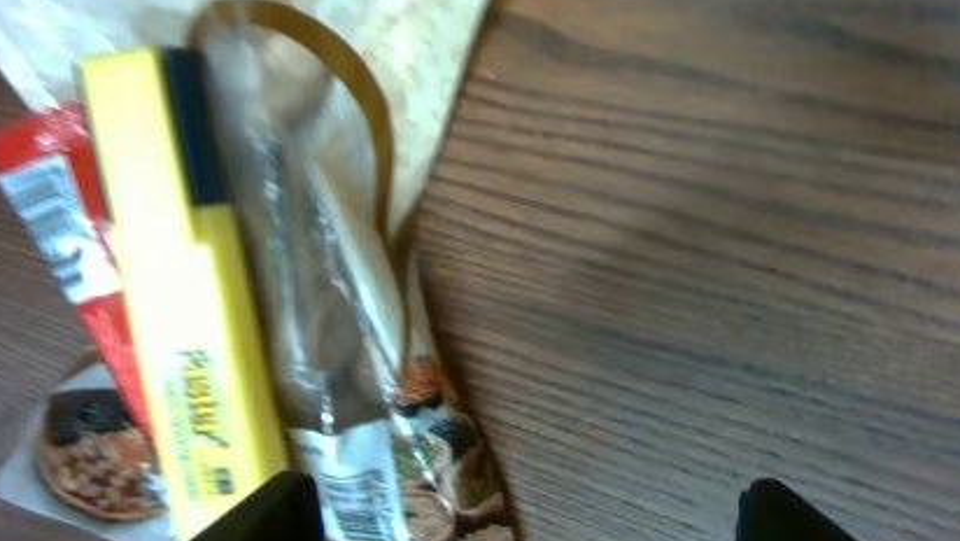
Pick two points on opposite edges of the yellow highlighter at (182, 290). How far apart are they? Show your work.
True size ≈ 2.4 cm
Opposite edges: (127, 302), (246, 277)
Size in the image = √((246 - 127)² + (302 - 277)²) = 122 px
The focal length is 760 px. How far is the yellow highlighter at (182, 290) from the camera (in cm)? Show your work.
Distance from the camera = focal length · true size / size in the image = 760 · 2.4 / 122 = 15.0 cm
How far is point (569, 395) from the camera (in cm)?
18.2
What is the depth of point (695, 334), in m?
0.167
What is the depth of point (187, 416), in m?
0.159
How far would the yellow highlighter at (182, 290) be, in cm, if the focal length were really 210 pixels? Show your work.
Distance from the camera = focal length · true size / size in the image = 210 · 2.4 / 122 = 4.1 cm
